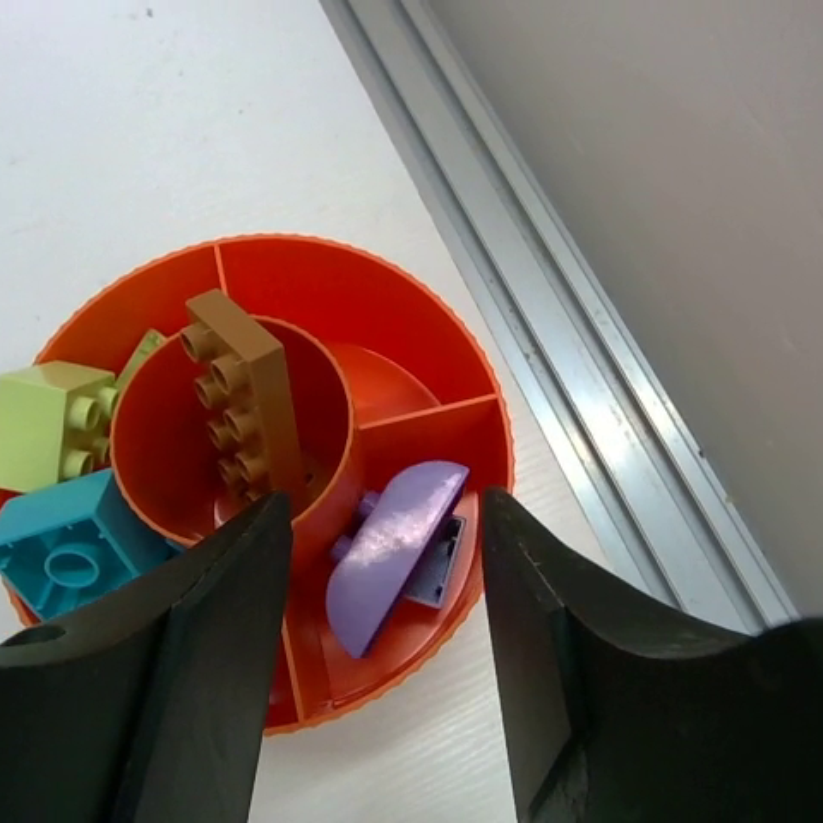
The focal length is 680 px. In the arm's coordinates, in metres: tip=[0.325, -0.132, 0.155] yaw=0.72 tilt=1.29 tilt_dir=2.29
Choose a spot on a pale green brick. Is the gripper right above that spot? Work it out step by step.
Pale green brick: at (54, 407)
Spot straight below the gripper: (395, 553)
Offset right in the image ≈ -0.091 m
Offset up in the image ≈ 0.034 m
Image right, in the arm's axes = (cos(yaw), sin(yaw)) = (cos(0.72), sin(0.72)) = (0.752, 0.659)
Image up, in the arm's axes = (-sin(yaw), cos(yaw)) = (-0.659, 0.752)
Move = offset right · image right + offset up · image up = -0.091 · (0.752, 0.659) + 0.034 · (-0.659, 0.752) = (-0.091, -0.034) m
Target = tip + move = (0.325, -0.132) + (-0.091, -0.034) = (0.234, -0.166) m
Length of the move = √((-0.091)² + (-0.034)²) = 0.097 m
Lined up (within 0.02 m)? 0.097 ≥ 0.02, so no
